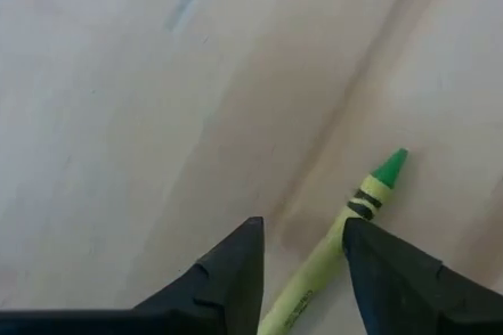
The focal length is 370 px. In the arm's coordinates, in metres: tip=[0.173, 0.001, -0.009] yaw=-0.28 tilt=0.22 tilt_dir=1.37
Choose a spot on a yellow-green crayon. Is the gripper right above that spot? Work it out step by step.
Yellow-green crayon: pixel (324, 263)
Where the gripper would land: (307, 227)
Error right in the image ≈ 0.005 m
Error up in the image ≈ -0.010 m
Image right, in the arm's axes = (cos(yaw), sin(yaw)) = (cos(-0.28), sin(-0.28)) = (0.961, -0.276)
Image up, in the arm's axes = (-sin(yaw), cos(yaw)) = (0.276, 0.961)
Move = error right × image right + error up × image up = 0.005 × (0.961, -0.276) + (-0.010) × (0.276, 0.961) = (0.002, -0.011) m
Target = tip + move = (0.173, 0.001) + (0.002, -0.011) = (0.175, -0.010) m
Distance to move = √(0.002² + (-0.011)²) = 0.011 m
Lined up (within 0.02 m)? 0.011 < 0.02, so yes
